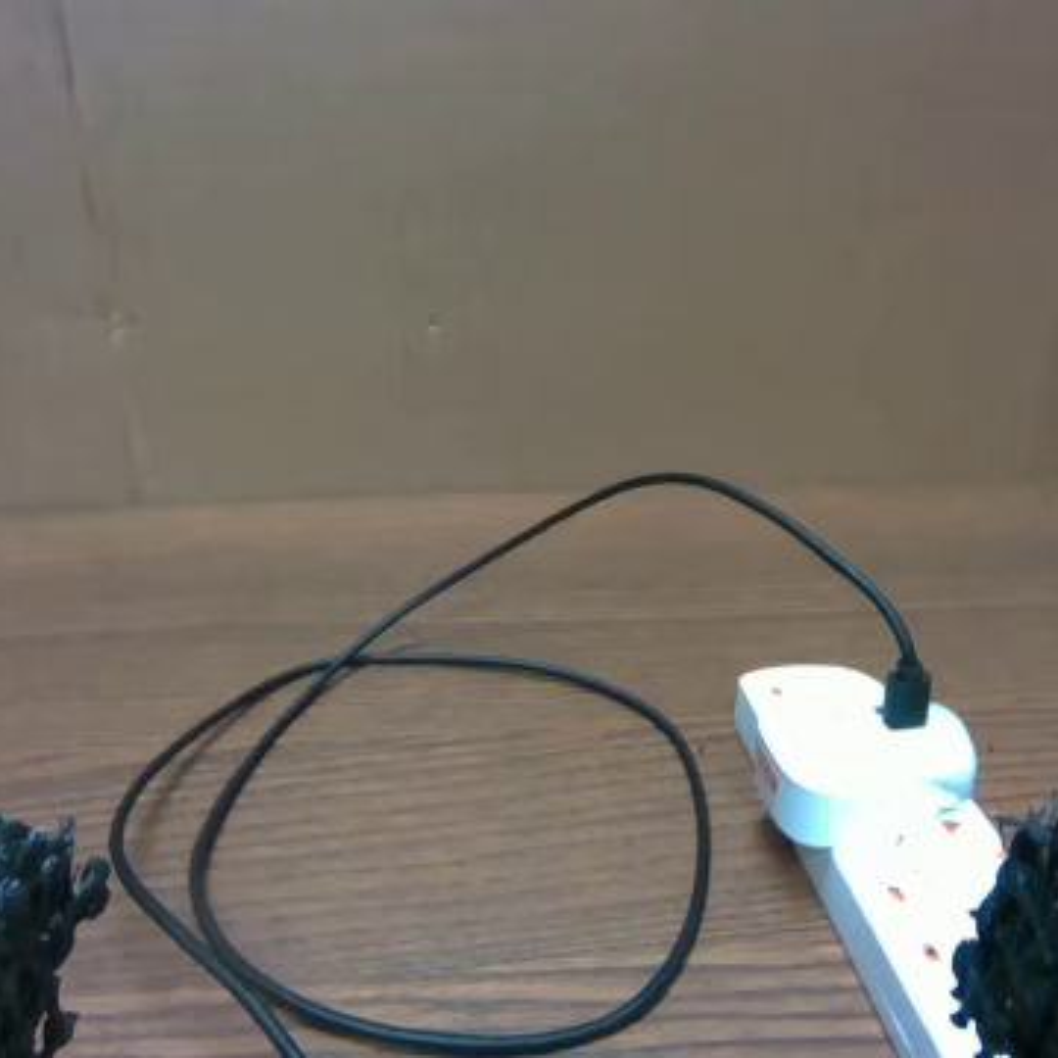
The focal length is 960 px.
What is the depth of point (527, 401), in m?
0.619
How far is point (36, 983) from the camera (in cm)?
8.8
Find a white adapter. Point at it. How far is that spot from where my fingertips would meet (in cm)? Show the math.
Where the fingertips would meet: at (536, 875), depth ≈ 9.5 cm
White adapter: at (862, 783), depth ≈ 30.6 cm
Forward = object depth - fingertip depth = 30.6 - 9.5 = 21.1 cm
Right of the fingertips ≈ 10.5 cm
Down from the fingertips ≈ 4.8 cm
Straight-line distance = √(forward² + right² + down²) = √(21.1² + 10.5² + 4.8²) = 24.1 cm
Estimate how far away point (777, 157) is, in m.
0.572
